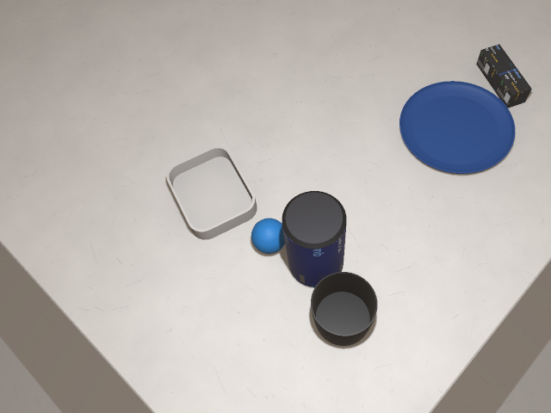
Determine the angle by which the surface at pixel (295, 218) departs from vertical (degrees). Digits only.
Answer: 90
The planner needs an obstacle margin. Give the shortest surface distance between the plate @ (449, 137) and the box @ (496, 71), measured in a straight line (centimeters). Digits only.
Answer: 0.5
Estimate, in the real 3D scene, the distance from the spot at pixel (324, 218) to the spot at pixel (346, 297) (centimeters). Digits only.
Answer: 12.8
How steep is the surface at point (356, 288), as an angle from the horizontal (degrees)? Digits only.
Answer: 86
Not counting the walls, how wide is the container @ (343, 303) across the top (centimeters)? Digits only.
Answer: 6.7
